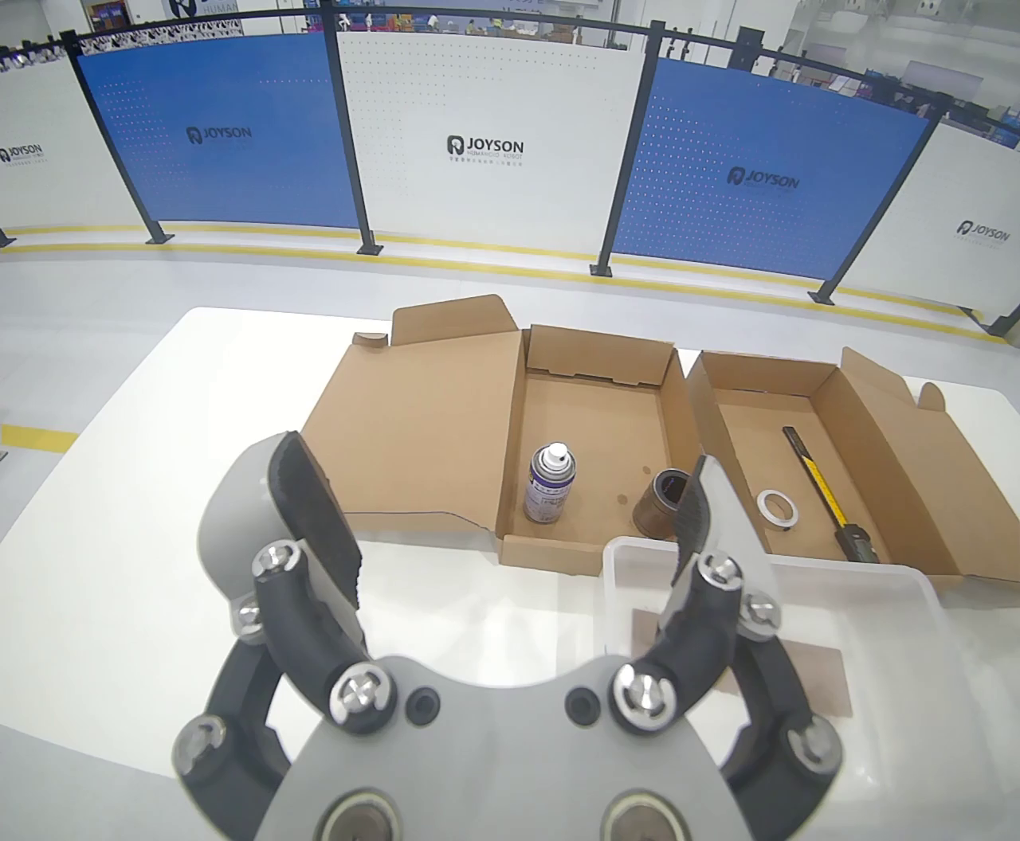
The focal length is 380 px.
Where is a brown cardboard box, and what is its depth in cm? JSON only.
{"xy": [426, 428], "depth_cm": 45.0}
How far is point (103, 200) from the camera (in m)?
2.277
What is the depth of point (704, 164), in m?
1.925
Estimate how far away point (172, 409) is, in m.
0.499
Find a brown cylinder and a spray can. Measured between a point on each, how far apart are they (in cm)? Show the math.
Brown cylinder: at (657, 506), depth ≈ 38.4 cm
Spray can: at (554, 468), depth ≈ 35.0 cm
Offset in the image plane ≈ 11.7 cm
Depth offset = 38.4 - 35.0 = 3.4 cm
Distance = √(offset in the image plane² + depth offset²) = √(11.7² + 3.4²) = 12.2 cm
